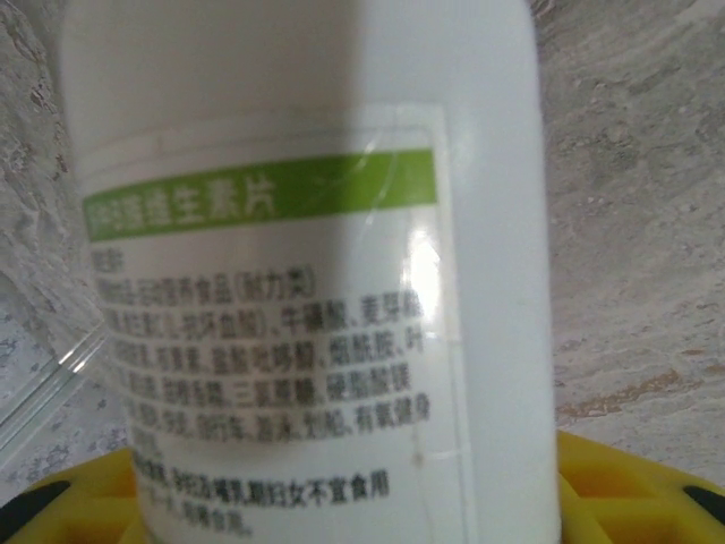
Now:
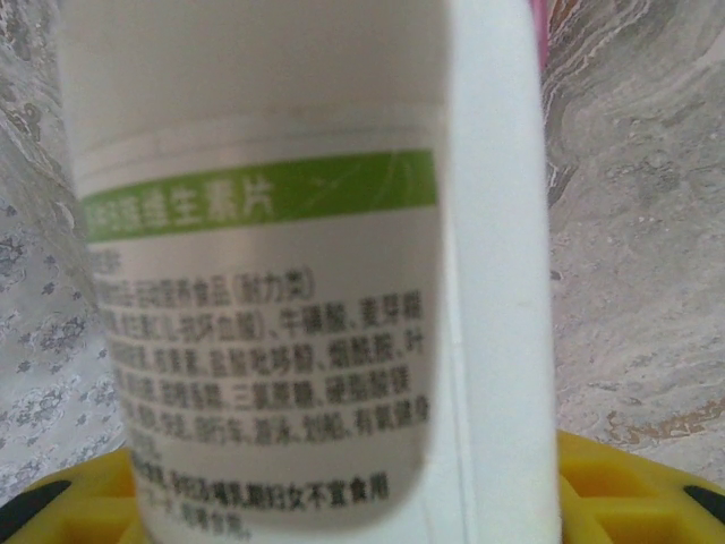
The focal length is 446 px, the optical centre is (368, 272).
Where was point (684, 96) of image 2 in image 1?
[659, 59]
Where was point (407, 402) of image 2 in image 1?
moved
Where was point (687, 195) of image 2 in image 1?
[642, 176]
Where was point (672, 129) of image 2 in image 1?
[638, 98]
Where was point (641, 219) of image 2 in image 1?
[590, 199]
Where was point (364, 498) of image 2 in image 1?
moved
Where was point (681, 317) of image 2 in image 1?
[616, 305]
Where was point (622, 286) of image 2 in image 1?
[560, 270]
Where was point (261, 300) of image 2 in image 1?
moved
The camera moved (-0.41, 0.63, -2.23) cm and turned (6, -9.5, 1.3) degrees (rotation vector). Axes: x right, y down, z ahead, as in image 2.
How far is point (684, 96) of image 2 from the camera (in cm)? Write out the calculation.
In image 1: (659, 59)
Lens distortion: small
Without the rotation = (659, 59) rotated by (-6, 9.5, -1.3) degrees = (755, 82)
Shift in x = 755 - 684 = 71 px
Pixels from centre = 755 - 368 = 387 px
Depth = (focal length * move right - pixels from centre * move ahead) / shift = (446 * (-0.41) - 387 * (-2.23)) / 71 = (-182.86 - (-863.01)) / 71 = 680.15 / 71 = 9.6 cm
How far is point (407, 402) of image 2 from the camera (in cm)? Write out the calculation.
In image 1: it moved, so can't triangulate
Estimated depth: about 4.6 cm
